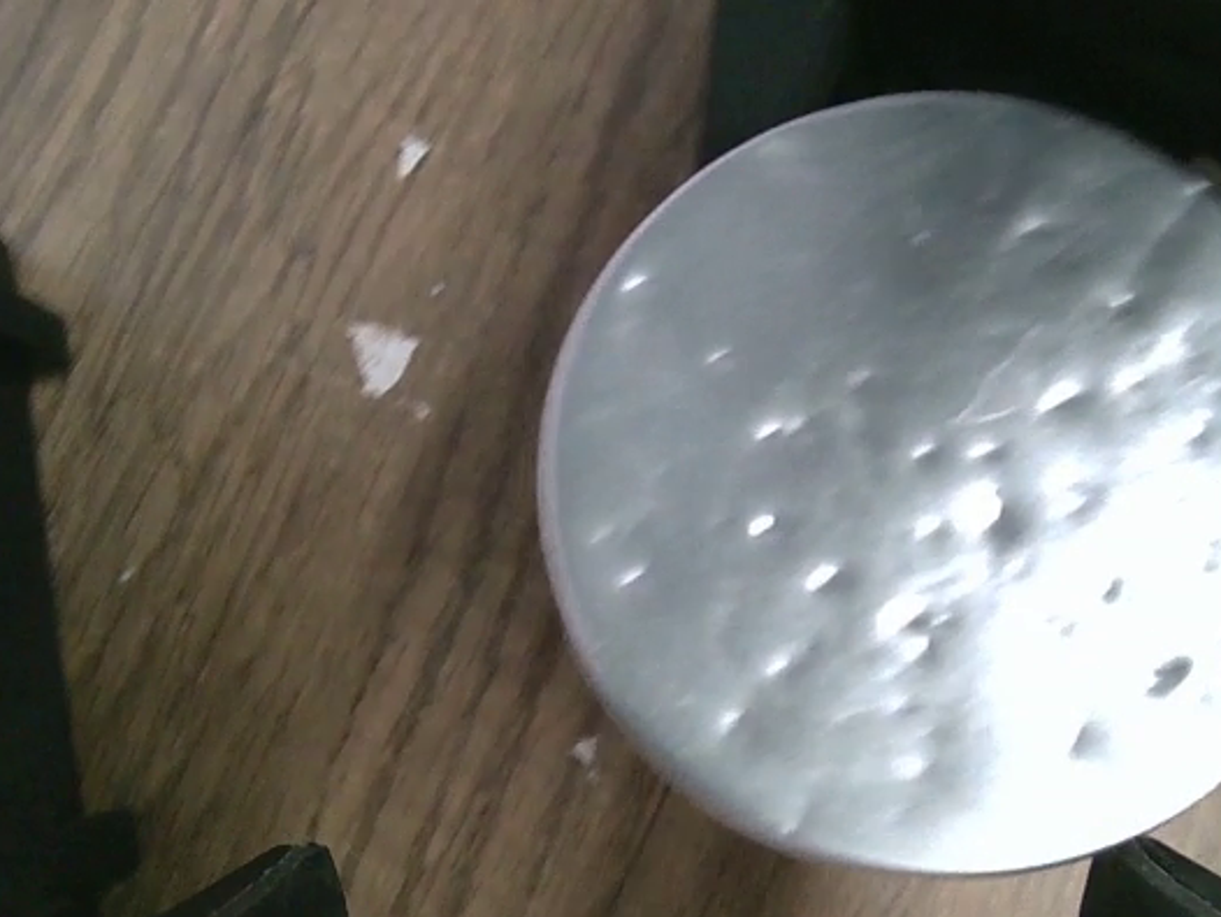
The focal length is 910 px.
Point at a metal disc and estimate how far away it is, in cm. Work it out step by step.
Position in the image: (948, 453)
Edge pixels: (950, 94), (950, 871)
Size in the image = 871 − 94 = 777 px
Physical size ≈ 8.1 cm
Depth = focal length × physical size ÷ size in the image = 910 × 8.1 ÷ 777 = 9.5 cm
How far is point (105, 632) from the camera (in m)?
0.159
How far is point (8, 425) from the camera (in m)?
0.156
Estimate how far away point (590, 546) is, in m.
0.091
